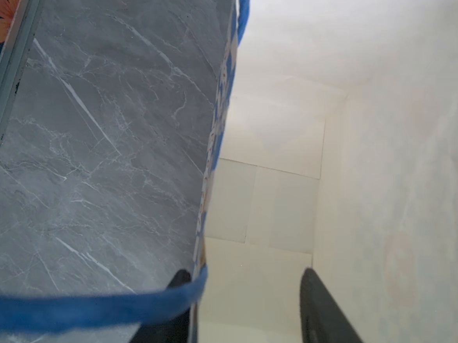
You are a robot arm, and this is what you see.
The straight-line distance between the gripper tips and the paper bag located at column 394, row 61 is 23 cm.
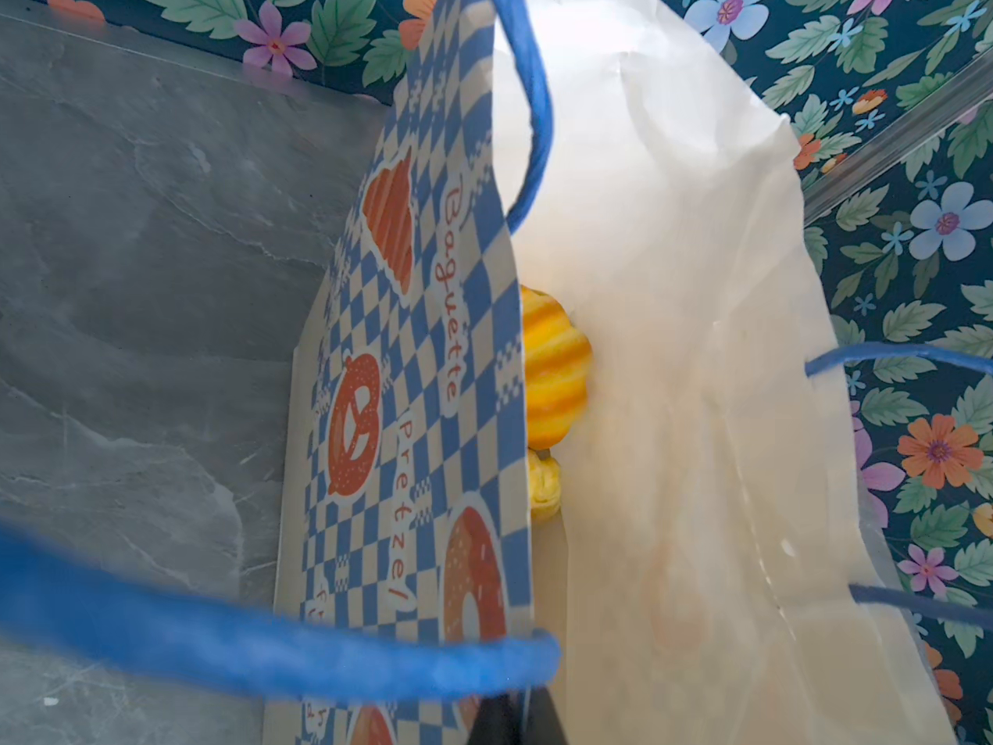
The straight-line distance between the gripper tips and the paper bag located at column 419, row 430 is 6 cm.
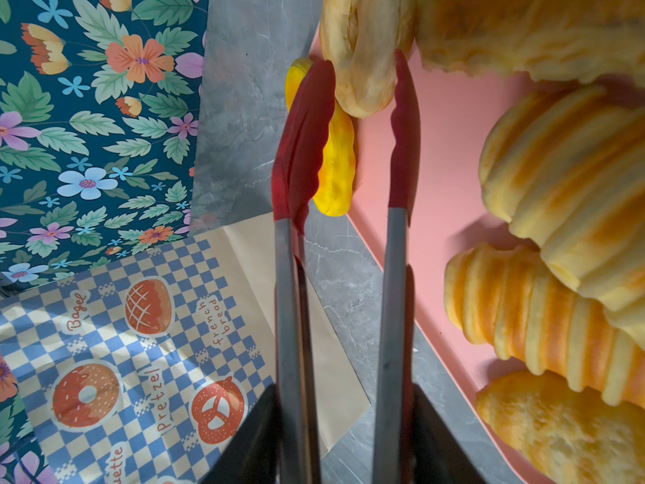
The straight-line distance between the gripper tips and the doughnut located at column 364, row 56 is 16 cm.
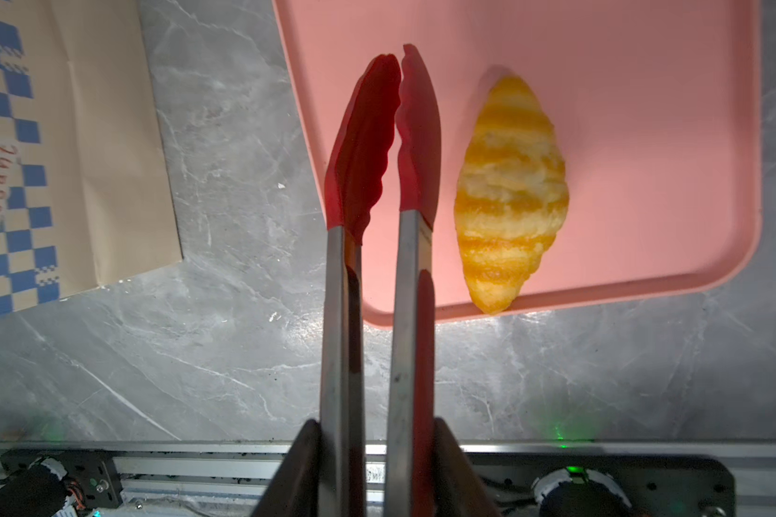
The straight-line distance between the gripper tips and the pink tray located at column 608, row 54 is 24 cm.
